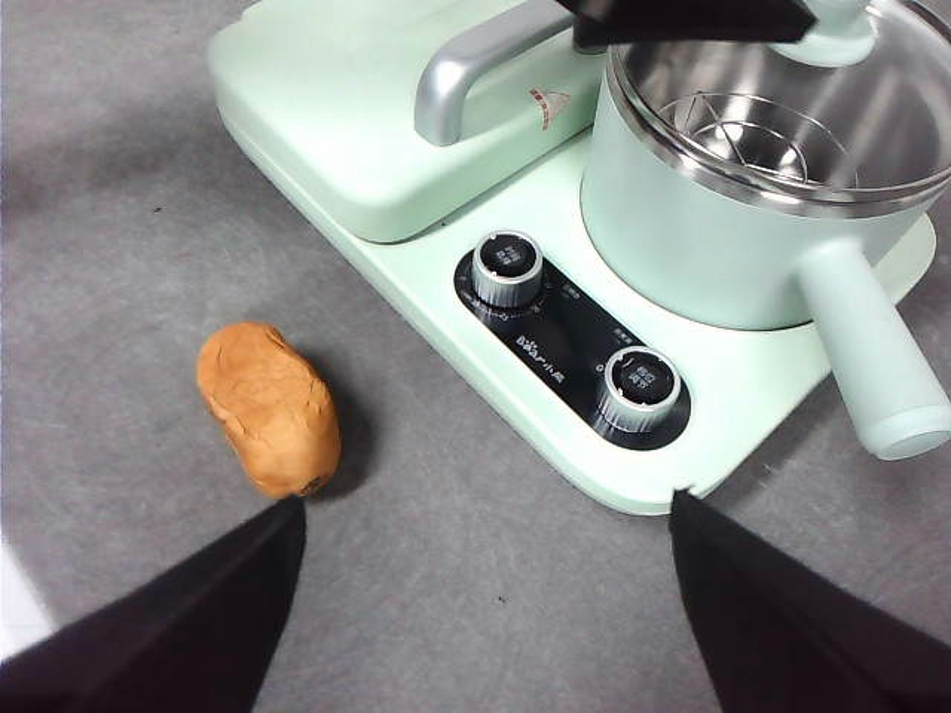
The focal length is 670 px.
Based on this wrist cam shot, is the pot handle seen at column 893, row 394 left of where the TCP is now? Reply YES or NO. NO
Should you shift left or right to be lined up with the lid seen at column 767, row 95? It's right for the lid seen at column 767, row 95.
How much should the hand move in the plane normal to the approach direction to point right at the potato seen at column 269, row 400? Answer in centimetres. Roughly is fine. Aligning the claw with the potato seen at column 269, row 400 in the tool frame takes 10 centimetres to the left and 6 centimetres down.
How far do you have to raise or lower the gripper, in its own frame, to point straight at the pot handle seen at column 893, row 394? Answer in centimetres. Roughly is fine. The up/down offset of the pot handle seen at column 893, row 394 from the tool axis, in gripper coordinates, is 3 centimetres down.
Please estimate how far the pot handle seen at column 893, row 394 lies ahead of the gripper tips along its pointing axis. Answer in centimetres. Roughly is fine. That'd be 11 centimetres.
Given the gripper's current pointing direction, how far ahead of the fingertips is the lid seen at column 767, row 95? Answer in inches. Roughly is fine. Something like 10 inches.
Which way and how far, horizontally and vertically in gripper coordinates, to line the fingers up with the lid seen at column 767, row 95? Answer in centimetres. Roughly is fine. To line the gripper up with the lid seen at column 767, row 95 in its own frame, it should move 14 centimetres to the right and 7 centimetres up.
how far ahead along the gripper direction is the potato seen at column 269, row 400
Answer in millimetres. 173 millimetres or so.
